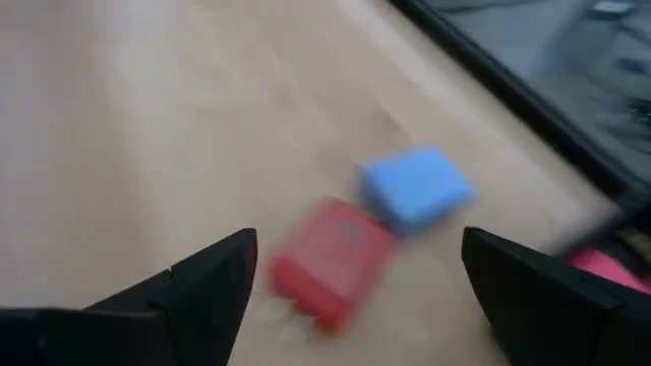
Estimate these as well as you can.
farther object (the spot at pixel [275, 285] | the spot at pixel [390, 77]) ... The spot at pixel [390, 77]
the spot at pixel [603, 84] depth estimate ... 187 centimeters
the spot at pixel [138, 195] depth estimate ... 19 centimeters
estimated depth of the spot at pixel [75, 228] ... 17 centimeters
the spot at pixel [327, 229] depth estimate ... 17 centimeters
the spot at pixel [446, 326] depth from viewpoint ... 17 centimeters
